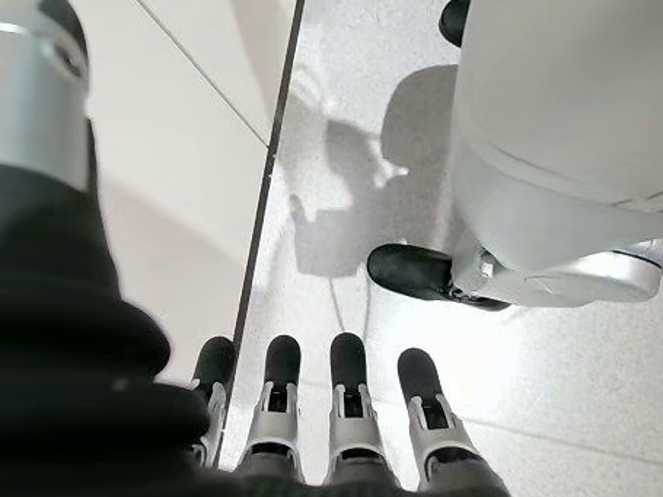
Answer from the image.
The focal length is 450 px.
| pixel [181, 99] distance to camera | 357 mm. |
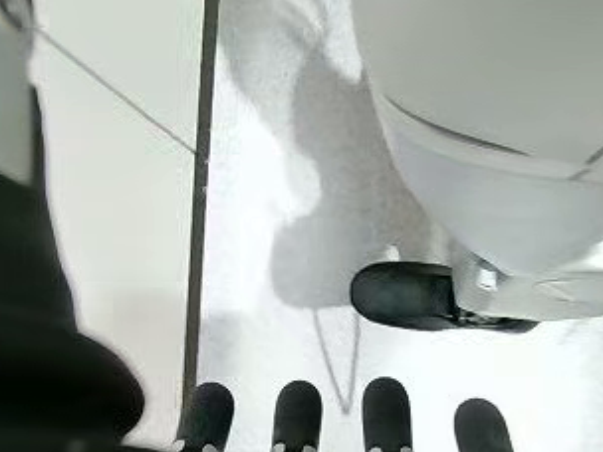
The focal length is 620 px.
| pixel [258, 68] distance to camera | 659 mm. |
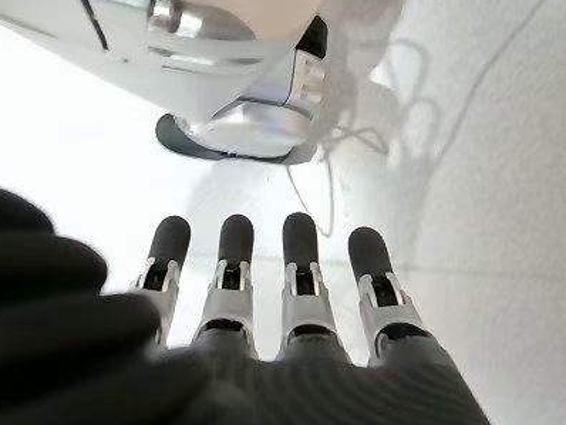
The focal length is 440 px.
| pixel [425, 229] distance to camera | 636 mm. |
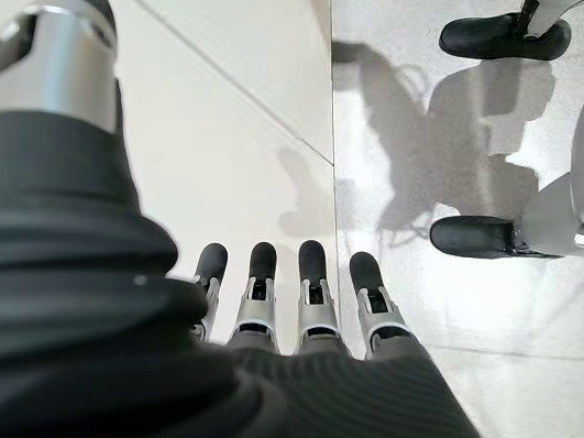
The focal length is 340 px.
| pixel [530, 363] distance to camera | 542 mm. |
